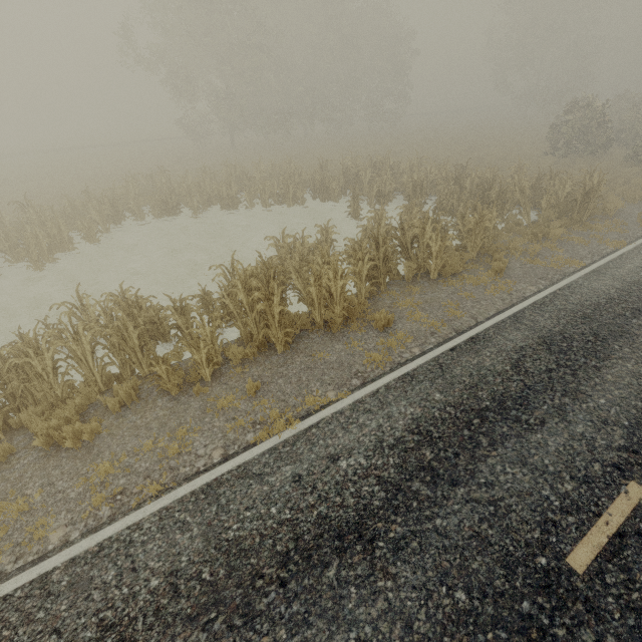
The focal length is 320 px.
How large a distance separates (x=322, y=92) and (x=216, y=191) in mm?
22272

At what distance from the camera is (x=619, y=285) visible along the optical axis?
29.1ft

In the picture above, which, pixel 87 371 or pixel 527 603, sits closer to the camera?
pixel 527 603

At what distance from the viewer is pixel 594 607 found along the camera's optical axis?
3514 millimetres

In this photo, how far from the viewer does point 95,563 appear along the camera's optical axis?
13.7 ft

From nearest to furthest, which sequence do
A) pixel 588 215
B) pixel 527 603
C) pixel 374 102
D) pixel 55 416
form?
pixel 527 603 → pixel 55 416 → pixel 588 215 → pixel 374 102

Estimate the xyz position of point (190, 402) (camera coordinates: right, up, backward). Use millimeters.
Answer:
(-2660, -1661, -6523)

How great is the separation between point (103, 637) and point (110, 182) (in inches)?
1098

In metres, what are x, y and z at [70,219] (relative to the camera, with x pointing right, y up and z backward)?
(-12.55, 5.10, -16.09)

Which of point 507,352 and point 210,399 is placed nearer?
point 210,399

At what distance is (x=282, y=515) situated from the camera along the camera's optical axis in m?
4.49

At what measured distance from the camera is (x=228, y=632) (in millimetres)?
3518

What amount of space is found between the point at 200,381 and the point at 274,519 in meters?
3.53

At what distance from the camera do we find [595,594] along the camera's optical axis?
3600 millimetres

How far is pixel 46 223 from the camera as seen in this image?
14047mm

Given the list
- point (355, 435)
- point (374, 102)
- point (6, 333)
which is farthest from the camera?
point (374, 102)

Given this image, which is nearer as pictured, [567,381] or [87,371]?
[567,381]

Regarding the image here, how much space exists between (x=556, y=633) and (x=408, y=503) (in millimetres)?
1827

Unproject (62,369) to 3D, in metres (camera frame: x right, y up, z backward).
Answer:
(-7.02, -1.32, -8.72)

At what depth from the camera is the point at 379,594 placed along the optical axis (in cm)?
370

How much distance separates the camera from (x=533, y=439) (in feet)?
17.0

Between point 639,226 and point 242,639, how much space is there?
17.6 m
